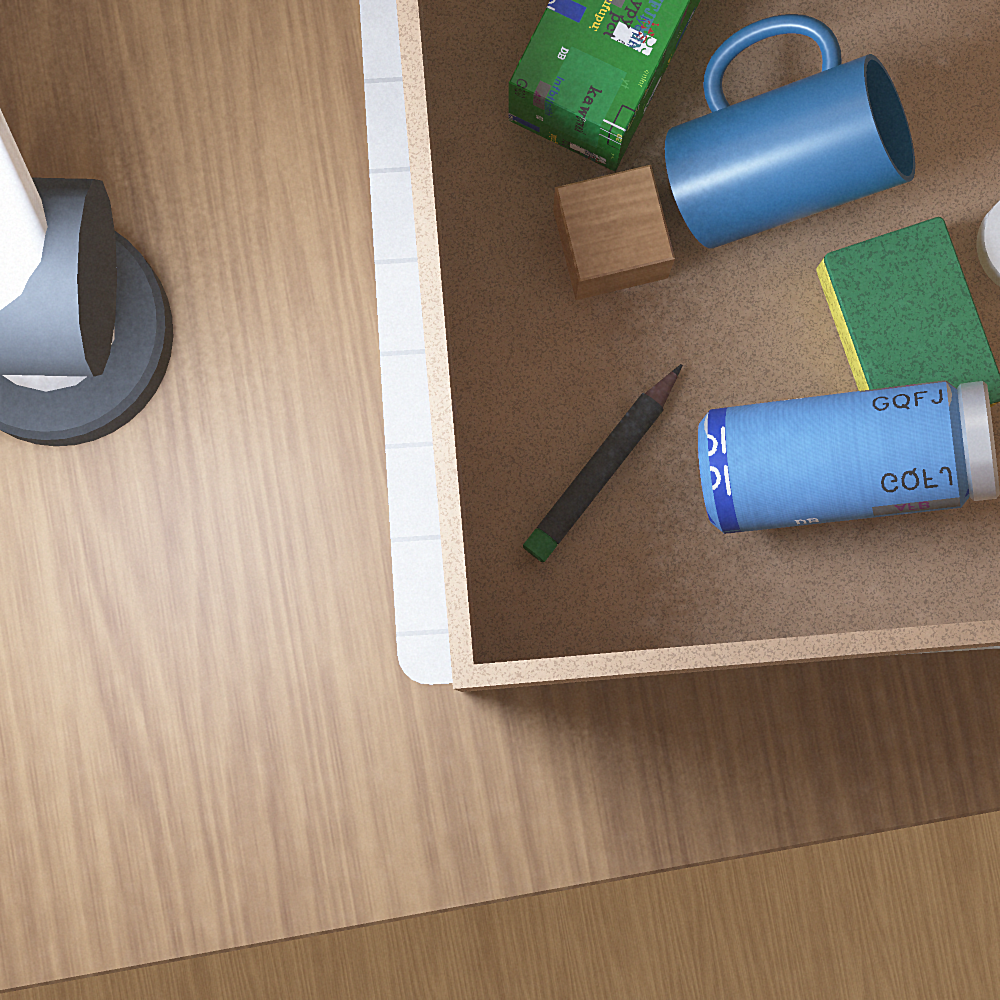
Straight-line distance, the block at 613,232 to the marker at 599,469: 5.0 inches.
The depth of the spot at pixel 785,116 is 41.8 inches.
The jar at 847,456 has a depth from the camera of 41.1 inches.
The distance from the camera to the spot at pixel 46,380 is 42.5 inches.
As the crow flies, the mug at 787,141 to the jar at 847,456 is 6.4 inches.
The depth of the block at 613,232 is 43.1 inches.
